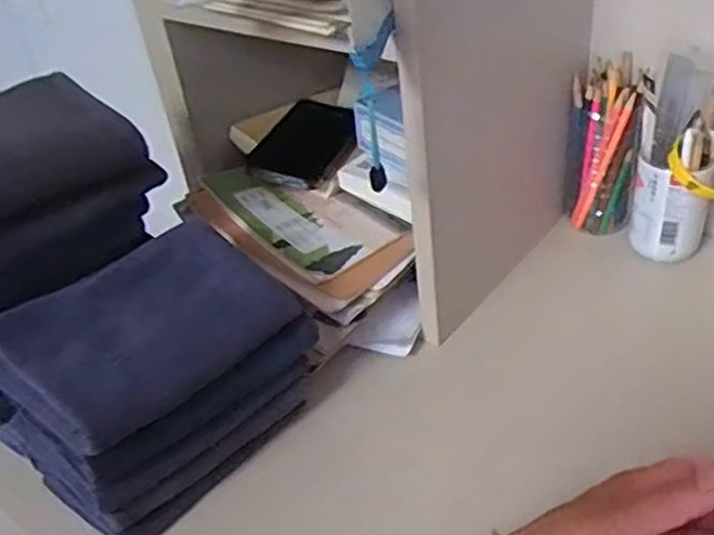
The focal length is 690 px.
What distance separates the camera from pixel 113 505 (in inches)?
17.23

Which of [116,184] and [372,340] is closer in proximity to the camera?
[116,184]

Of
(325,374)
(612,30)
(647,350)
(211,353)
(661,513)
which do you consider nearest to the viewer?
(661,513)

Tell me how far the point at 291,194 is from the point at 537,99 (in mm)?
243

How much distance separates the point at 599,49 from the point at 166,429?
50.9 centimetres

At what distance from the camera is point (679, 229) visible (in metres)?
0.617

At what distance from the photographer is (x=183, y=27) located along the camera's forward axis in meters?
0.641

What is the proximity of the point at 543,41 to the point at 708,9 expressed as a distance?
184mm

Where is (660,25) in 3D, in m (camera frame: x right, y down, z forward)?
(0.290, -0.232, 0.636)

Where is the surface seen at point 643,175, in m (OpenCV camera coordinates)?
(0.261, -0.084, 0.608)

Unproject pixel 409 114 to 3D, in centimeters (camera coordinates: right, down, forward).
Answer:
(3.7, -10.7, 48.2)

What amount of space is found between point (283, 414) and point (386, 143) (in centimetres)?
25.9

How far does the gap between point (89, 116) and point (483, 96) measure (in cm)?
30.7

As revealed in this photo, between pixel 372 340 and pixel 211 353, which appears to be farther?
pixel 372 340

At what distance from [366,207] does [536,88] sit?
0.628 feet

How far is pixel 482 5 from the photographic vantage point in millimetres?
520

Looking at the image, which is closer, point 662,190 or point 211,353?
point 211,353

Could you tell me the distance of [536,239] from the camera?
705 millimetres

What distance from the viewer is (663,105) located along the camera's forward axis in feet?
1.961

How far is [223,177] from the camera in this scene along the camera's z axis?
64.3 cm

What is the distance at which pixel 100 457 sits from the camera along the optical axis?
415 millimetres

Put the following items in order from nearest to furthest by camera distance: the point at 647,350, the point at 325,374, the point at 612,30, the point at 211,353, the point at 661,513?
the point at 661,513, the point at 211,353, the point at 325,374, the point at 612,30, the point at 647,350

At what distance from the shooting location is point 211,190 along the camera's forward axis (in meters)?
0.635
